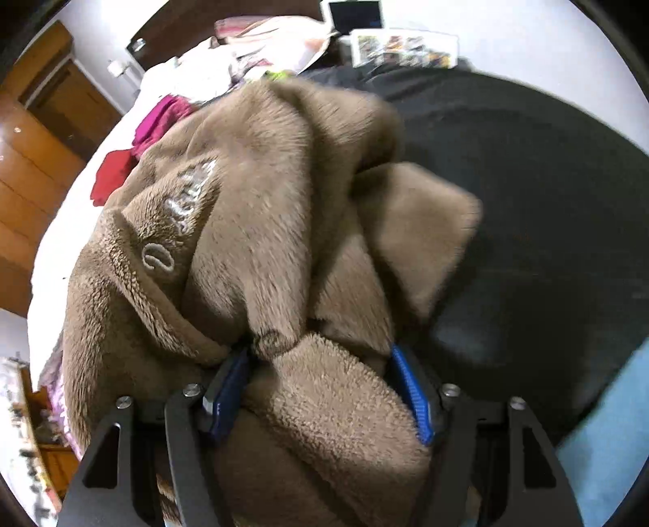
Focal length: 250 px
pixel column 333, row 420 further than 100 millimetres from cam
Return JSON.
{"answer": false}
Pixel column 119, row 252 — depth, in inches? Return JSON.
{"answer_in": 3.0}
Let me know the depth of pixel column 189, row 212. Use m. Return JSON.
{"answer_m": 0.098}
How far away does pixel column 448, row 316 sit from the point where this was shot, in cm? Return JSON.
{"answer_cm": 13.8}
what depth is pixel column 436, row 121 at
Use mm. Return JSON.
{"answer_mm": 185}
